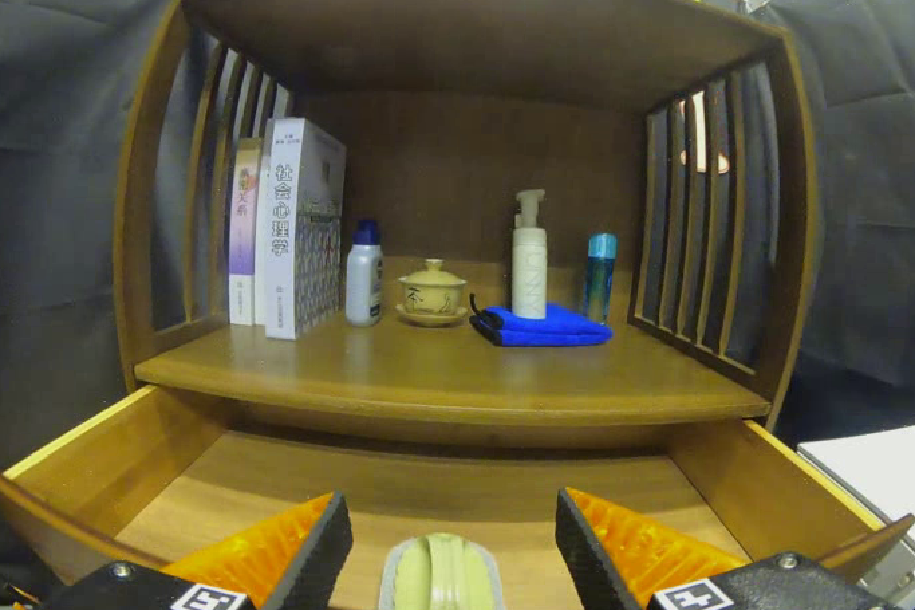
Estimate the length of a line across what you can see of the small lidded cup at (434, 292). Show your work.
Actual size ≈ 7.7 cm
Edges: (402, 292), (468, 292)
Apparent size = 468 − 402 = 66 px
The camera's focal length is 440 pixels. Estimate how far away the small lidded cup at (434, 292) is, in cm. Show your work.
Distance = focal length × actual size ÷ apparent size = 440 × 7.7 ÷ 66 = 51.3 cm
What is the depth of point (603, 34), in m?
0.33
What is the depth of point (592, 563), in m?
0.10
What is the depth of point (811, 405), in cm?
79.2
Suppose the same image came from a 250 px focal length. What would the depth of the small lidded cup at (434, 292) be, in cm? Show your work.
Distance = focal length × actual size ÷ apparent size = 250 × 7.7 ÷ 66 = 29.2 cm
